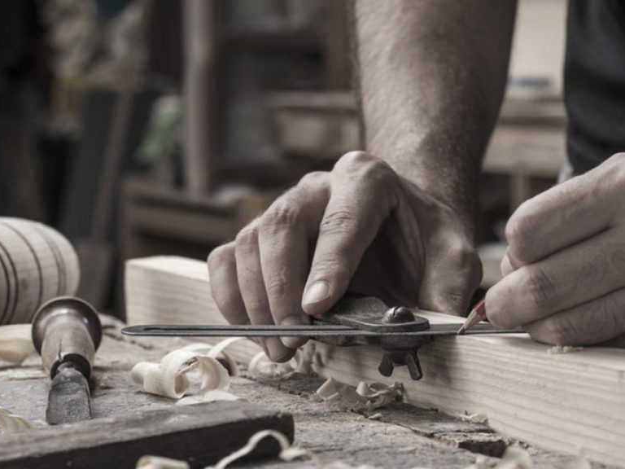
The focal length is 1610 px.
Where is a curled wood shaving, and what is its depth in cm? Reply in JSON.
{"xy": [180, 373], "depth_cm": 70.1}
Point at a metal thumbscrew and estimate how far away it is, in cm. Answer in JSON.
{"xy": [399, 353], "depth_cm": 67.3}
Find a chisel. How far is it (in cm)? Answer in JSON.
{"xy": [67, 355], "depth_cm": 72.2}
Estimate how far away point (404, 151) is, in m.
0.865
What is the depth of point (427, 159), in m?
0.853
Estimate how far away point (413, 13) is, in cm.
94.1
